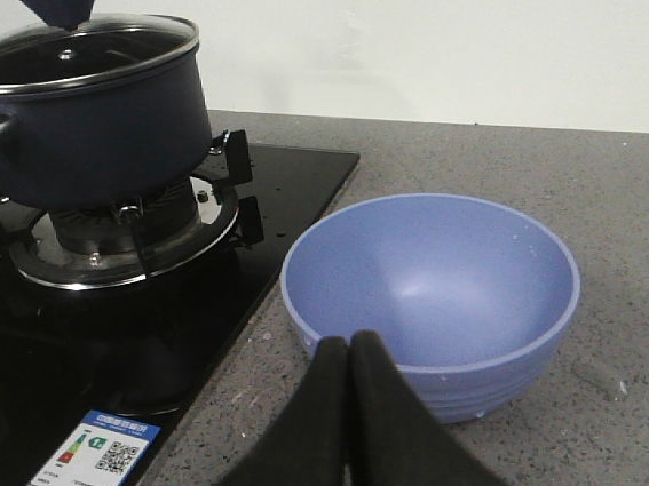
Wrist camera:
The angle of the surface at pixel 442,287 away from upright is 41 deg.
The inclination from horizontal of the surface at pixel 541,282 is 73 deg.
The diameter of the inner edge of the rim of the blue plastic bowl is 14.4 cm.
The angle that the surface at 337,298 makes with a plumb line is 37 deg.
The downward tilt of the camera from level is 34 deg.
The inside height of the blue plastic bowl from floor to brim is 6.7 cm.
